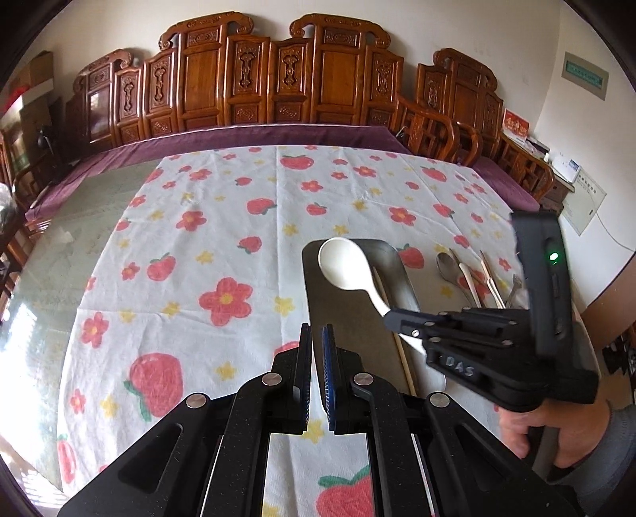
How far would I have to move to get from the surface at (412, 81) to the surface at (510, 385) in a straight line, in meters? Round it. About 1.52 m.
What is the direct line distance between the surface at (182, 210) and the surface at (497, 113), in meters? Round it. Approximately 1.86 m.
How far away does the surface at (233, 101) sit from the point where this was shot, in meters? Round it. Its depth is about 0.96 m.
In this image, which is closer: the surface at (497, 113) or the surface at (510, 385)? Should be the surface at (510, 385).
